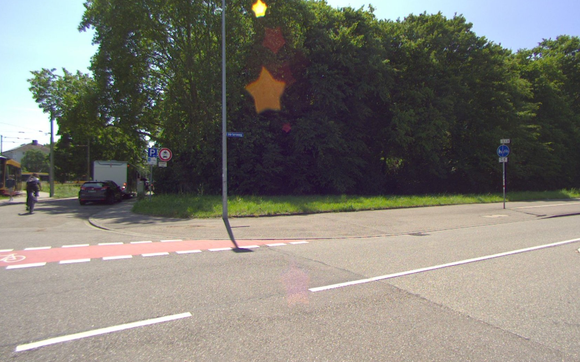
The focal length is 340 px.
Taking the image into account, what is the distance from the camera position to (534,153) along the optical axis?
37476 millimetres

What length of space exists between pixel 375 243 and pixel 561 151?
1632 inches

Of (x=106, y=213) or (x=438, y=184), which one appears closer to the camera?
(x=106, y=213)

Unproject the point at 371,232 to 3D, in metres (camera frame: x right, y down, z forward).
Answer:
(2.37, 1.45, 9.97)

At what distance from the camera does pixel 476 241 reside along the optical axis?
330 inches

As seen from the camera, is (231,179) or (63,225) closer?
(63,225)

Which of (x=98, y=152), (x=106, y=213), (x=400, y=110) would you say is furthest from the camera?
(x=98, y=152)

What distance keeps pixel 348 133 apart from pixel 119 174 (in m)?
19.3

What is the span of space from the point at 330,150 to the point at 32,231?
19.9 meters

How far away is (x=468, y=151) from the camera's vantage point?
2947cm

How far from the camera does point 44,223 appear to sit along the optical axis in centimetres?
1110

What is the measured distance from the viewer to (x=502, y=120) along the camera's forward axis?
3285cm

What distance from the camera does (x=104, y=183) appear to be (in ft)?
67.5

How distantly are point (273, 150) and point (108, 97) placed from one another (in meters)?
13.7

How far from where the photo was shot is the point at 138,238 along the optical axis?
350 inches

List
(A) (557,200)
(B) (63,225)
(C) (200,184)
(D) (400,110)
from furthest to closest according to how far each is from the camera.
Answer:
1. (D) (400,110)
2. (C) (200,184)
3. (A) (557,200)
4. (B) (63,225)

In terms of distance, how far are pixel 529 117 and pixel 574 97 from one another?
33.6 feet

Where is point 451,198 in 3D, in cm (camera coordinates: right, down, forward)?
(905, 94, 1910)

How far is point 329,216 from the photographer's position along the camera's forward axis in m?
12.6

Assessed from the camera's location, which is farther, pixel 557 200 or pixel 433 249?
pixel 557 200

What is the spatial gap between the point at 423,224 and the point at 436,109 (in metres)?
17.5

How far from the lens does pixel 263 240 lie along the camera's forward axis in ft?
28.6

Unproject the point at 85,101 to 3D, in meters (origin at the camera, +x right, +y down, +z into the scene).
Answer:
(-14.61, -5.45, 24.73)
